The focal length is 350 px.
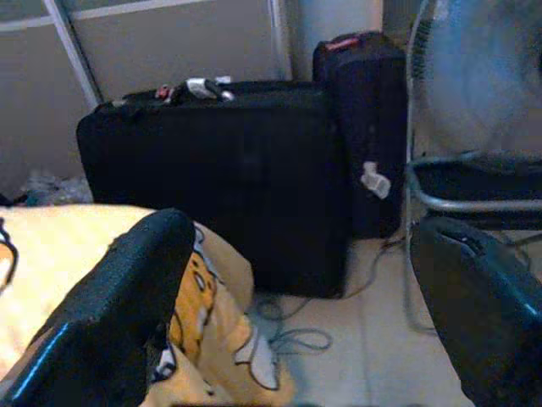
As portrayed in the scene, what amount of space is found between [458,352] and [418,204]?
68.5cm

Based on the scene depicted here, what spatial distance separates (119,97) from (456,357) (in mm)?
1136

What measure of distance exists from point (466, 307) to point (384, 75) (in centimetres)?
86.2

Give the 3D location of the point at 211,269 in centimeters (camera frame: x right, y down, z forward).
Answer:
(-8.9, 9.5, 49.5)

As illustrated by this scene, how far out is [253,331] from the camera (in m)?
0.564

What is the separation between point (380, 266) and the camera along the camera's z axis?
1.041m

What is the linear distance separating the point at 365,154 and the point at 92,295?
933mm

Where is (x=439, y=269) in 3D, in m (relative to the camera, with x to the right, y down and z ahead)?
(0.040, 0.016, 0.084)

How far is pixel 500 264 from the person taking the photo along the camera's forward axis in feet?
0.229

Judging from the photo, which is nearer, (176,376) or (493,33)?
(176,376)

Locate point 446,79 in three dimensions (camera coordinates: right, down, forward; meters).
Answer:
(0.305, -0.218, 0.607)

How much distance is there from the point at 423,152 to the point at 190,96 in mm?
560

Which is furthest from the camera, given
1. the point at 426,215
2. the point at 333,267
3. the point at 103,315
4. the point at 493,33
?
the point at 333,267

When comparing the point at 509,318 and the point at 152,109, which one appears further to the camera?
the point at 152,109

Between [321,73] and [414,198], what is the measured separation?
0.438 meters

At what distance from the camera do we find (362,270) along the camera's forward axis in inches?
40.89

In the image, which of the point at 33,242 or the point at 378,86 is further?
the point at 378,86

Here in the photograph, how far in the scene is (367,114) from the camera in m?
0.881

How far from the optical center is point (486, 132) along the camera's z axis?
63.3 centimetres

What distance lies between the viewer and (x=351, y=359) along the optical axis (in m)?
0.834

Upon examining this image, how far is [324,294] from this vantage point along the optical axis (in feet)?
3.174

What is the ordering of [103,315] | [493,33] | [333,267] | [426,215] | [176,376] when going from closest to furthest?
[103,315]
[176,376]
[493,33]
[426,215]
[333,267]

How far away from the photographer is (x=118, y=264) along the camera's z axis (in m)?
0.069
